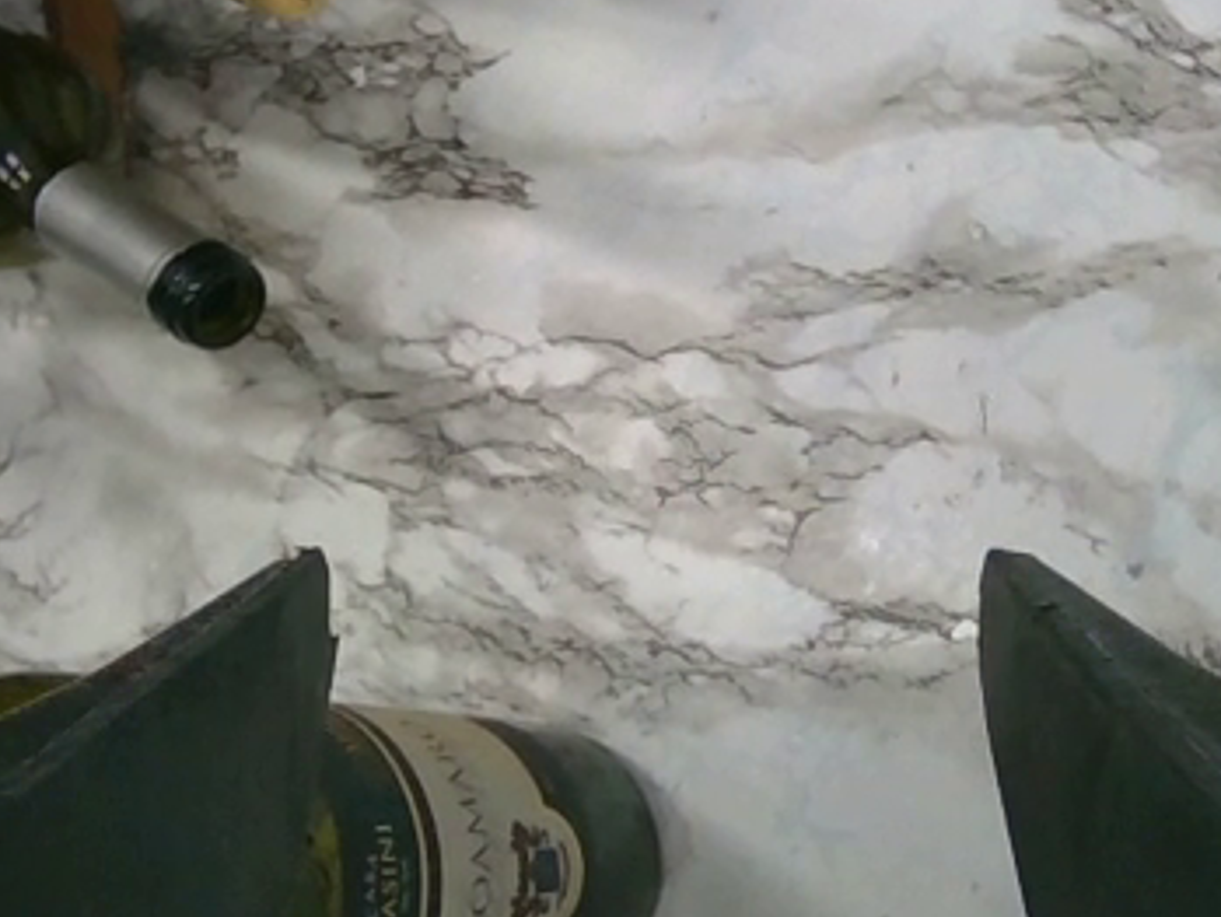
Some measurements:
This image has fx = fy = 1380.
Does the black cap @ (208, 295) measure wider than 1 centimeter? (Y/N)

Y.

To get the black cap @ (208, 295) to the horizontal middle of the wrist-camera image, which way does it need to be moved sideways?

right

